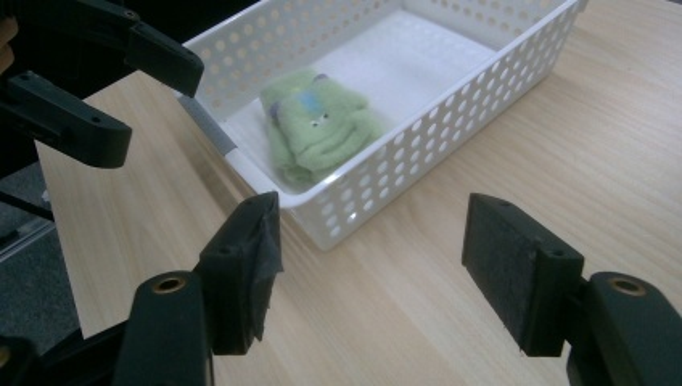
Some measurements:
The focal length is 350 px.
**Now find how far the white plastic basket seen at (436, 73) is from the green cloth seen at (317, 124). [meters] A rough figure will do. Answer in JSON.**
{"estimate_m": 0.15}

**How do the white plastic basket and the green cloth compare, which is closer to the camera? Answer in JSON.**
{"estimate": "green cloth"}

